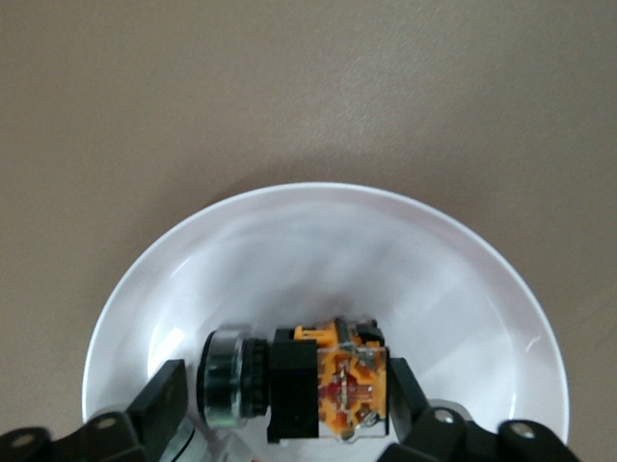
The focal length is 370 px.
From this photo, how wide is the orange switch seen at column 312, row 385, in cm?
3.9 cm
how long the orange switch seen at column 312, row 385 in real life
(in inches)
2.7 in
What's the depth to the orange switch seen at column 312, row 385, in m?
0.132 m
